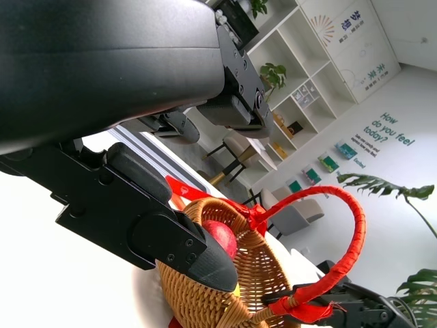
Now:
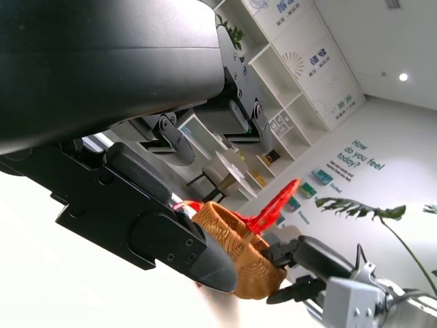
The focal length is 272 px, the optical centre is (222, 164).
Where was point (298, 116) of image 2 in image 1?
[324, 86]
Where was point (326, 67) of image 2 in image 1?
[358, 33]
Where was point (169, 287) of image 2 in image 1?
hidden
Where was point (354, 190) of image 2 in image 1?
[378, 165]
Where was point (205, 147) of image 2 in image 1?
hidden
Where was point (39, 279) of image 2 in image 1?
[70, 266]
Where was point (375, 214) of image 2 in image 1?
[400, 192]
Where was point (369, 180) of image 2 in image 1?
[396, 156]
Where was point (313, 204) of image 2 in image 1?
[334, 179]
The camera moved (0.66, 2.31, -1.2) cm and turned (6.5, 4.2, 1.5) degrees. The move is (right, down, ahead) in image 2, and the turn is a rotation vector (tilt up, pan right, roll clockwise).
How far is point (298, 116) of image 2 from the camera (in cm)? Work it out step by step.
Same point in image 1: (324, 86)
Lens distortion: small
Corrected for the turn = (324, 86) rotated by (-6.5, -4.2, -1.5) degrees = (298, 118)
Parallax in y = 118 − 116 = 2 px, too small to triangulate
Estimated depth ≈ 417.3 cm
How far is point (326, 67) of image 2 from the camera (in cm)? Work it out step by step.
Same point in image 1: (358, 33)
Lens distortion: small
Corrected for the turn = (358, 33) rotated by (-6.5, -4.2, -1.5) degrees = (326, 70)
Parallax in y = 70 − 67 = 3 px, too small to triangulate
Estimated depth ≈ 378.5 cm
